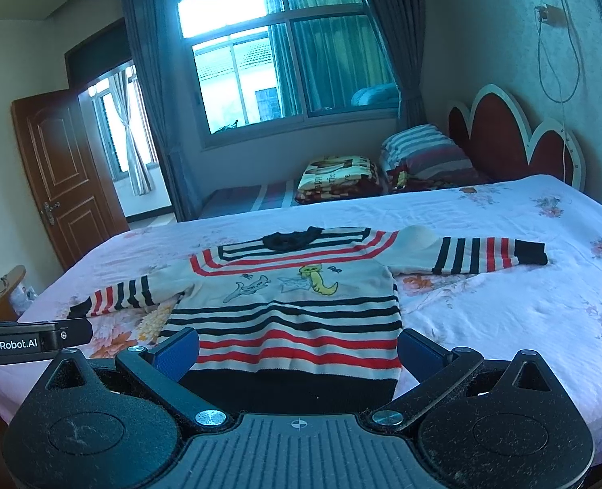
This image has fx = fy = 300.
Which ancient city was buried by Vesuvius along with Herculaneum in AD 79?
Pompeii

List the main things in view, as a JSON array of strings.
["sweater", "bed", "headboard", "pillows", "window", "curtains", "door", "gripper"]

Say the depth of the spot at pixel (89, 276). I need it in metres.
0.788

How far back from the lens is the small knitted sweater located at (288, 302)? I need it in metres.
0.555

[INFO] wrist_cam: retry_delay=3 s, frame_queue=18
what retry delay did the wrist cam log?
The wrist cam logged a retry delay of 3 s.

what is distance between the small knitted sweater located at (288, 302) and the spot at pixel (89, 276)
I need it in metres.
0.697

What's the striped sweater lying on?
the bed

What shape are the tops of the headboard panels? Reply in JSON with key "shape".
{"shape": "arched"}

